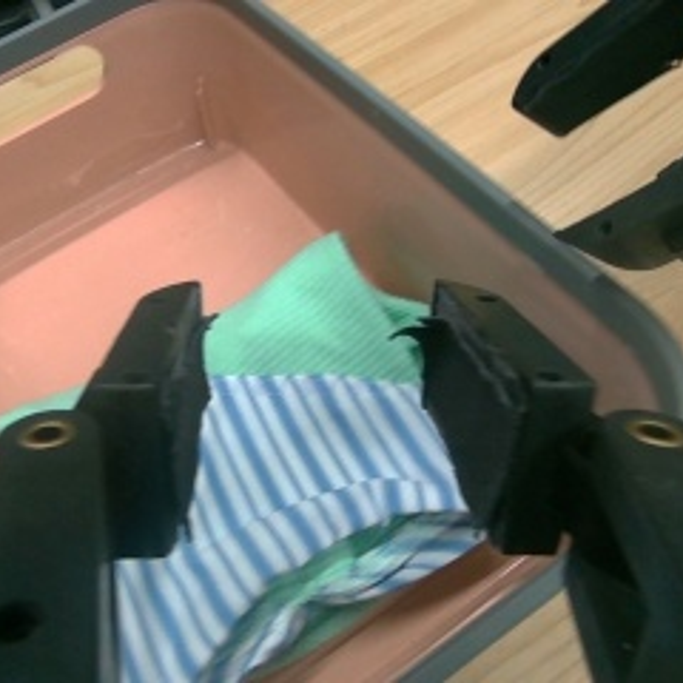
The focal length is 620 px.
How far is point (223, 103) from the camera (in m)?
0.30
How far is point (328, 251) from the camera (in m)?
0.23
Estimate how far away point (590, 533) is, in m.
0.07
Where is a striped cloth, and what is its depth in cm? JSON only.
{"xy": [325, 462], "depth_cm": 20.0}
